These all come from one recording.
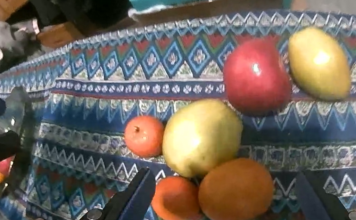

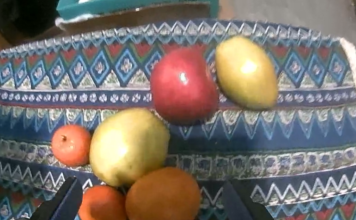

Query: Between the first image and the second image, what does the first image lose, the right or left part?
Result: Right
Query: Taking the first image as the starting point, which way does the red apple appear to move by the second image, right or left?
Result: Left
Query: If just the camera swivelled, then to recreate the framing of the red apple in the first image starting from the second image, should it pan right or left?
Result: Left
